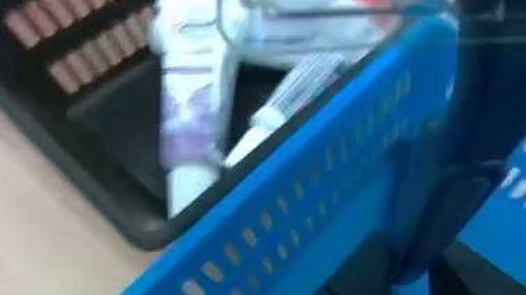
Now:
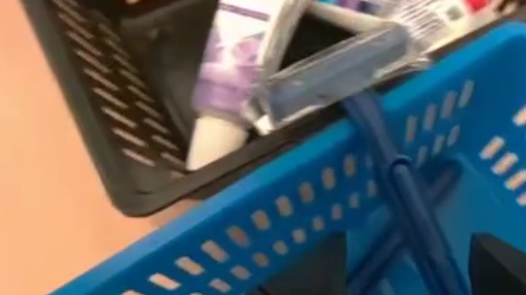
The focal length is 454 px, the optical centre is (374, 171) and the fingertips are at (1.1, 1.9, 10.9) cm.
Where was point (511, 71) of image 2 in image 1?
[433, 58]
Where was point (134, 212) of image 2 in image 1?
[147, 247]
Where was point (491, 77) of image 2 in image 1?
[419, 66]
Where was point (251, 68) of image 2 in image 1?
[207, 116]
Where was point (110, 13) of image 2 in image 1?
[59, 104]
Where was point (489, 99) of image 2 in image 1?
[421, 85]
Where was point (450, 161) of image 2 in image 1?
[406, 142]
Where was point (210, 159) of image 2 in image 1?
[191, 200]
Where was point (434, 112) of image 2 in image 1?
[379, 109]
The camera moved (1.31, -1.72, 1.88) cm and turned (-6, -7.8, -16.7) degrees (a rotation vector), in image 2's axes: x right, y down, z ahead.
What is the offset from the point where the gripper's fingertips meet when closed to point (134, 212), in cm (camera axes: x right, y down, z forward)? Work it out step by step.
Same point in image 1: (147, 247)
Lens distortion: small
With the camera's turn undone = (147, 247) rotated by (6, 7.8, 16.7) degrees = (215, 141)
Parallax in x = 215 - 134 = 81 px
Pixels from centre = 215 - 374 = -159 px
Depth = (focal length * move right - pixels from centre * move ahead) / parallax = (454 * 1.31 - (-159) * 1.88) / 81 = (594.74 - (-298.92)) / 81 = 893.66 / 81 = 11.0 cm
Right of the camera = (x - centre x) * depth / focal length = (134 - 374) * 11.0 / 454 = -5.8 cm
Down from the camera = (y - centre y) * depth / focal length = (212 - 171) * 11.0 / 454 = 1.0 cm
Offset = (right, down, depth) - fingertips = (-5.8, 1.0, 11.0) - (1.1, 1.9, 10.9) = (-6.9, -0.9, 0.1) cm
Is that point where the fingertips would close? no
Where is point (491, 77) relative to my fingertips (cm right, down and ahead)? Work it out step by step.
Same point in image 1: (419, 66)
Lens distortion: small
With the camera's turn undone = (419, 66) rotated by (6, 7.8, 16.7) degrees = (522, 39)
Parallax in y = 39 - 77 = -38 px
Pixels from centre = 39 - 171 = -132 px
Depth = (focal length * move down - pixels from centre * move ahead) / parallax = (454 * (-1.72) - (-132) * 1.88) / (-38) = (-780.88 - (-248.16)) / (-38) = -532.72 / (-38) = 14.0 cm
Right of the camera = (x - centre x) * depth / focal length = (491 - 374) * 14.0 / 454 = 3.6 cm
Down from the camera = (y - centre y) * depth / focal length = (77 - 171) * 14.0 / 454 = -2.9 cm
Offset = (right, down, depth) - fingertips = (3.6, -2.9, 14.0) - (1.1, 1.9, 10.9) = (2.5, -4.8, 3.1) cm
Is that point where the fingertips would close? no
